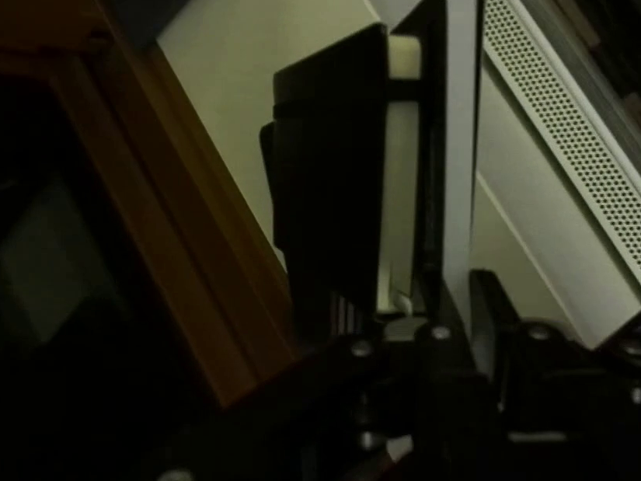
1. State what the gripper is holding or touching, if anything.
The gripper appears to be holding a black notebook-like object with pale page edges.
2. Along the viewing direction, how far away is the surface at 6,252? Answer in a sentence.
The distance between the lens and the surface at 6,252 is 536 mm.
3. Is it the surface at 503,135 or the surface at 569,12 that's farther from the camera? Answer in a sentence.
Of the surface at 503,135 and the surface at 569,12, the more distant from the viewpoint is the surface at 569,12.
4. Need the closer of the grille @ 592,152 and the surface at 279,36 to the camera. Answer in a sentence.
Checking the grille @ 592,152 against the surface at 279,36, the one with less depth is the surface at 279,36.
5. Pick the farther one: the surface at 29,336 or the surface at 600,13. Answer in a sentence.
Checking the surface at 29,336 against the surface at 600,13, the farther from the camera turns out to be the surface at 600,13.
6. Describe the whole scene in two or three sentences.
This is a dim, tilted indoor view with a dark gripper along the bottom edge. A black book-like object with pale page edges and a black band stands upright near the middle, in front of a pale wall. A brown wooden frame around a dark glossy area is on the left, and a white perforated panel is at the upper right.
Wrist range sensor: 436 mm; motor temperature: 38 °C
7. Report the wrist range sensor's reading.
436 mm
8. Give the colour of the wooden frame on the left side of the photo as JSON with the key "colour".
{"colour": "brown"}
